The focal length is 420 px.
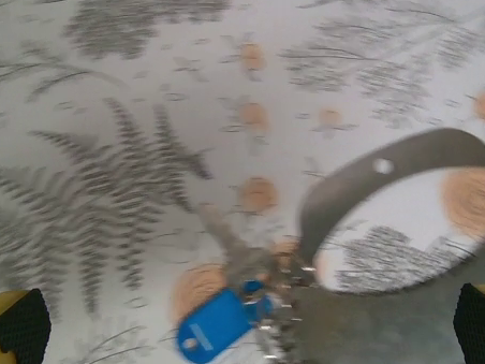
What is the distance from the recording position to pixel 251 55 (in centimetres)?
23.1

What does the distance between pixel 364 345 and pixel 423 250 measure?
2.16 inches

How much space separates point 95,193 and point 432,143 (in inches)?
7.06

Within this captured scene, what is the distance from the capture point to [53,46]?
229mm

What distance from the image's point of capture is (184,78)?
0.745ft

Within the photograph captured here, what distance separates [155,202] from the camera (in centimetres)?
21.3

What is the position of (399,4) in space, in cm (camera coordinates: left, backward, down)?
(-9.3, -23.9, -10.5)

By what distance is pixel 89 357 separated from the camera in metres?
0.199

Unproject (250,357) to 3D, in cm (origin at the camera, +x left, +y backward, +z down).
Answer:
(-0.4, -20.0, 8.2)

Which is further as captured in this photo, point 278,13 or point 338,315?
point 278,13

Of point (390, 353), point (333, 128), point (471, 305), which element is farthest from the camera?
point (333, 128)

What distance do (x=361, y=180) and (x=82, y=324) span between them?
154 millimetres

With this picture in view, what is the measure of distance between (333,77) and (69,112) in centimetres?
14.6

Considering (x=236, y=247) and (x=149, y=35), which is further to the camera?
(x=149, y=35)

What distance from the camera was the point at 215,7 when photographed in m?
0.236

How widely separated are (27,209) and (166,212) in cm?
7.0

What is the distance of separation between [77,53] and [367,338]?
0.695 ft

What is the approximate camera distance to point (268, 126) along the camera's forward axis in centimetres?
22.3

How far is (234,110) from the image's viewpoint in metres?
0.224

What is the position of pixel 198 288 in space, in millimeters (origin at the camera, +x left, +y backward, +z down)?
(21, -206, 51)

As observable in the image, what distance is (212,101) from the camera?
0.225 meters

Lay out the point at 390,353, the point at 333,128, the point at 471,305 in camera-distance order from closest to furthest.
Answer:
the point at 471,305
the point at 390,353
the point at 333,128
